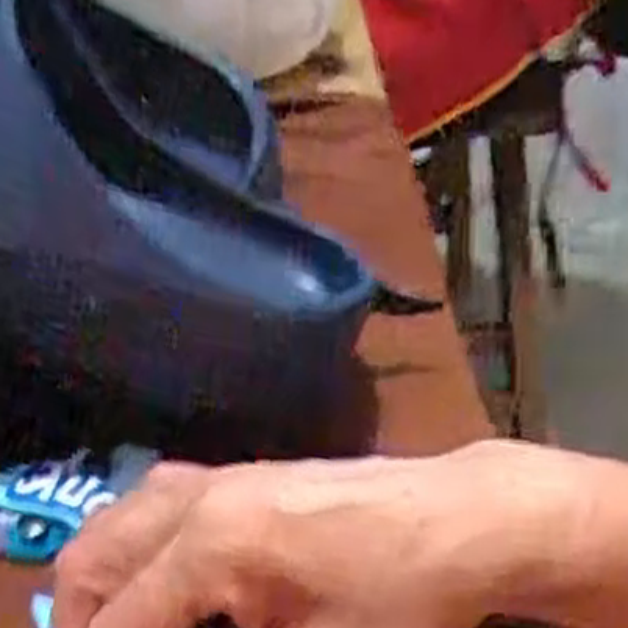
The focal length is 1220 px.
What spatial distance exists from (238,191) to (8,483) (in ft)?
0.426

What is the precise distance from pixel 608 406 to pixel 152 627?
151.1 cm

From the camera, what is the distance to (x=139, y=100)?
425 millimetres

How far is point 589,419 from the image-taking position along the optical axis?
5.732 feet

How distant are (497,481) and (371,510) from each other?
0.132ft

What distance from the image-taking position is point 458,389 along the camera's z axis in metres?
0.453

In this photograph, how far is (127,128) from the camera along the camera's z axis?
0.417 metres

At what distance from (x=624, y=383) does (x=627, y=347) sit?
0.201 ft

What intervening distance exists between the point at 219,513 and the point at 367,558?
0.039 meters

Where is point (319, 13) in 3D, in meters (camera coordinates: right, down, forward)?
(0.002, -0.145, 0.594)

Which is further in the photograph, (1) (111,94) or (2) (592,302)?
(2) (592,302)

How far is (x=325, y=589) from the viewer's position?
0.986ft

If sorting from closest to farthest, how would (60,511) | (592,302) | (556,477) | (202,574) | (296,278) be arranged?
(202,574) < (556,477) < (60,511) < (296,278) < (592,302)

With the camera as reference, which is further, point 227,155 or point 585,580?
point 227,155

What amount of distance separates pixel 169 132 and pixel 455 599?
20.1 centimetres

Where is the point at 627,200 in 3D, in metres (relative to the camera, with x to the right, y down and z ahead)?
(0.404, -0.146, 1.614)

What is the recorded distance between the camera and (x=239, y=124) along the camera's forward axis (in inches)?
17.97

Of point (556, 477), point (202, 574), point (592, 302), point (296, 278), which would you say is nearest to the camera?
point (202, 574)

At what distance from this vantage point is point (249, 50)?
594 mm

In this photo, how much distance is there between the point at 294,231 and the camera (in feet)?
1.414

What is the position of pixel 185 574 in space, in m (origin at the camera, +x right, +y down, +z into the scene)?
(-0.032, 0.065, 0.302)

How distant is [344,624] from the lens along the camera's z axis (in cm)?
30.2

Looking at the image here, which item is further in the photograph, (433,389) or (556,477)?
(433,389)
